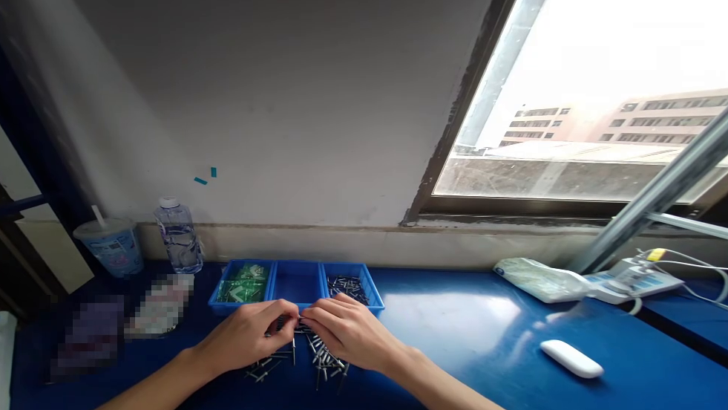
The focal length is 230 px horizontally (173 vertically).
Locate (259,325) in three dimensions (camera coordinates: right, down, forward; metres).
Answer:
(-0.121, 0.189, 0.242)

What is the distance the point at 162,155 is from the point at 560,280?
0.85m

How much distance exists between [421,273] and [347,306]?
34.9cm

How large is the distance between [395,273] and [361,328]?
32.2 cm

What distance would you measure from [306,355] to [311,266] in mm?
204

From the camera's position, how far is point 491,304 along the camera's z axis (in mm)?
534

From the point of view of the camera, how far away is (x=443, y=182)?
605 millimetres

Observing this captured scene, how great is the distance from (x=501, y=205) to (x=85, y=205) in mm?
965

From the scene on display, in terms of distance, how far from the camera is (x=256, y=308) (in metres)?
0.25

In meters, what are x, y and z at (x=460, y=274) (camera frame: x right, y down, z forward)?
(0.222, 0.226, 0.647)

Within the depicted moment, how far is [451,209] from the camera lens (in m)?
0.68

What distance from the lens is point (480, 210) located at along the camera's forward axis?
0.72 m

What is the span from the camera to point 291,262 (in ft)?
1.58

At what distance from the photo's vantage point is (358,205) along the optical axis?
51.9 cm

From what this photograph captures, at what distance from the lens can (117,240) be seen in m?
0.32

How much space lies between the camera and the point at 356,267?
51.4 centimetres

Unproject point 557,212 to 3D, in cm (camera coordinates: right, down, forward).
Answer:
(49.0, 3.4, 79.8)

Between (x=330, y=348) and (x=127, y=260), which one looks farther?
(x=127, y=260)

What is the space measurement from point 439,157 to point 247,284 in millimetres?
483
